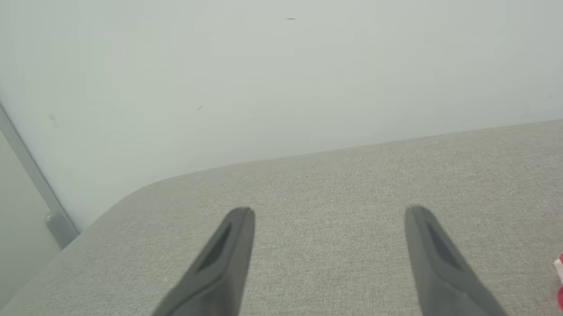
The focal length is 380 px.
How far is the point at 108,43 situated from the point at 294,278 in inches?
24.52

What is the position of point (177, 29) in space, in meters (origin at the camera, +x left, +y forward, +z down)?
(0.172, 0.704, -0.218)

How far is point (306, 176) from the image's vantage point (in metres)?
0.455

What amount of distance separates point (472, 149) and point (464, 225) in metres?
0.156

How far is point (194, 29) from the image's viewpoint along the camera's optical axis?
2.289 ft

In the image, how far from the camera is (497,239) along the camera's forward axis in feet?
0.862

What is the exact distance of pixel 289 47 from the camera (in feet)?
2.200

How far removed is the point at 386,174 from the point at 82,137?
687 mm

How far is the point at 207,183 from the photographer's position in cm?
52.9

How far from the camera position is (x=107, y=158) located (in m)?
0.860

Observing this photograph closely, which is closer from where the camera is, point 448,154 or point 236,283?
point 236,283

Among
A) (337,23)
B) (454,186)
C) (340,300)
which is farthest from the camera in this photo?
(337,23)

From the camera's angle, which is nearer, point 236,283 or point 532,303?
point 236,283

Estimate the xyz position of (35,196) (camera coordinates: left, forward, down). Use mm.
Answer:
(524, 895, 84)

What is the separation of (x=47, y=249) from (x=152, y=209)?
21.80 inches

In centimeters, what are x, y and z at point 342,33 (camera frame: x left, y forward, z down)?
(-10.3, 64.1, -20.6)

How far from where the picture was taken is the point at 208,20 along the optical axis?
686mm

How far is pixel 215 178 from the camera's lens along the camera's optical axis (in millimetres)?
531

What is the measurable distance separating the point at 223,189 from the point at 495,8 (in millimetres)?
498

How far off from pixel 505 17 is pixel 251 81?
0.437m

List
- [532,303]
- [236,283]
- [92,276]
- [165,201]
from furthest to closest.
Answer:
[165,201], [92,276], [532,303], [236,283]

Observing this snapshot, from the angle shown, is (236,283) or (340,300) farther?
(340,300)

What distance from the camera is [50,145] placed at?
87.9 cm
